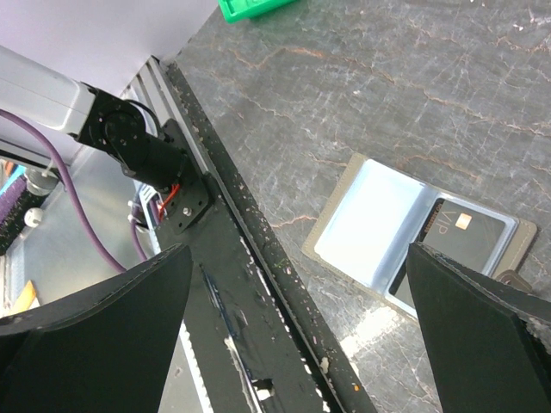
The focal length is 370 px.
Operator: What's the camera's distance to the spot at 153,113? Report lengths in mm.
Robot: 605 mm.
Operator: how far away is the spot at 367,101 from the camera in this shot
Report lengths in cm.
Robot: 36.9 cm.
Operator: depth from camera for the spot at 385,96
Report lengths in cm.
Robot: 35.6 cm.
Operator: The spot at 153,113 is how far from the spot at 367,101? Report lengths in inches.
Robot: 14.7 in.
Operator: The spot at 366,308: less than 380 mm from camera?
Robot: Yes.
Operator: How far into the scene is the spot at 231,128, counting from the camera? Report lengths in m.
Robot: 0.495 m.
